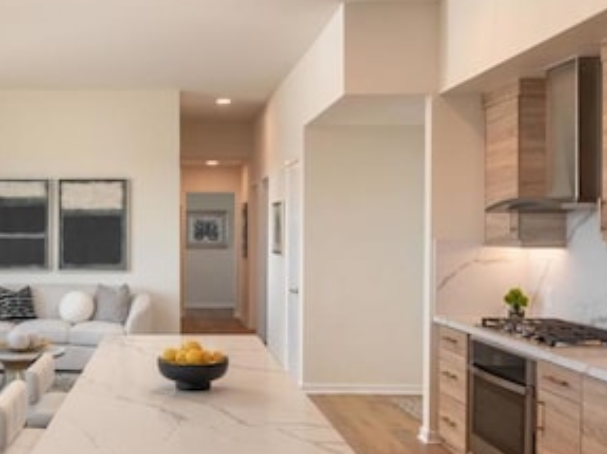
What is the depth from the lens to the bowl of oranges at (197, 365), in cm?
276.4
